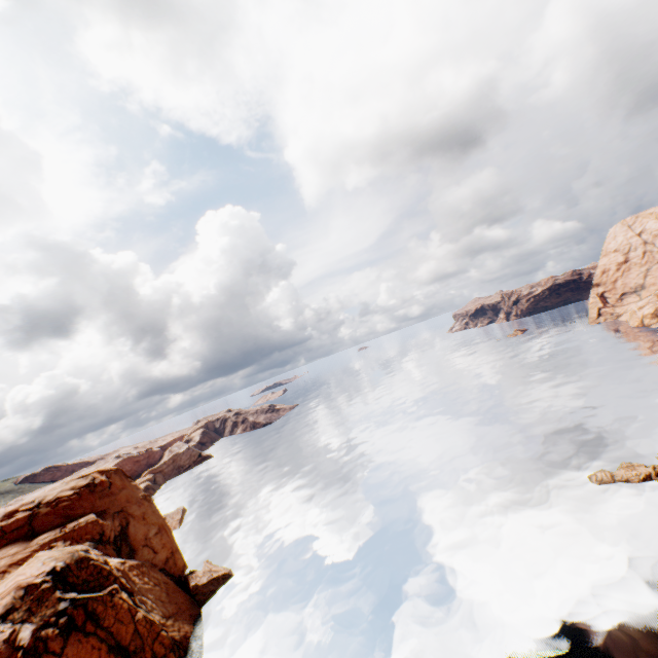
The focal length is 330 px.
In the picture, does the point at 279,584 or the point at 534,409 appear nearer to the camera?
the point at 279,584

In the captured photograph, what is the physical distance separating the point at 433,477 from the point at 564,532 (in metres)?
20.0

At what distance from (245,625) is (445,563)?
22.3 meters

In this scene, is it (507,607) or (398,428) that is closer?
(507,607)

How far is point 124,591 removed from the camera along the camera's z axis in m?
31.0

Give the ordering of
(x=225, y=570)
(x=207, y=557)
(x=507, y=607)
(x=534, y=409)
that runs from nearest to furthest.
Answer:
(x=507, y=607) < (x=225, y=570) < (x=207, y=557) < (x=534, y=409)

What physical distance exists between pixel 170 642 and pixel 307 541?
19092 mm

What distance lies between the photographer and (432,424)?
7194 centimetres

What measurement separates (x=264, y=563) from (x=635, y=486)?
1751 inches

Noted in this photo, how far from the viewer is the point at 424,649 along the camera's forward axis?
84.7ft

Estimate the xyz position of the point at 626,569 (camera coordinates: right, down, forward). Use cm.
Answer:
(2355, 1899, 2603)

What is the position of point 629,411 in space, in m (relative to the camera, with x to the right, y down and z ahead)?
(43.62, 12.00, 47.72)

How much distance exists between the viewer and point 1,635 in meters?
22.9

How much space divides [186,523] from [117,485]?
25895 mm

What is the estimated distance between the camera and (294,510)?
56562mm

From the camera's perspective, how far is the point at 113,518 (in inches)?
1741

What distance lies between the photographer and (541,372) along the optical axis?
256 feet

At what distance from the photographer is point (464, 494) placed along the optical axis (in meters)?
43.3

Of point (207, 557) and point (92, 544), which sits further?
point (207, 557)

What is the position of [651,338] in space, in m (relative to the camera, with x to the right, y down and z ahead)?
(71.46, 2.17, 72.94)

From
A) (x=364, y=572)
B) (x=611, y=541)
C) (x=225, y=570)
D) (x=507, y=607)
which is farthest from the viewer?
(x=225, y=570)

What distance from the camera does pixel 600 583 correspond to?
25.7 meters

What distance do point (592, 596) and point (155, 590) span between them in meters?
43.6
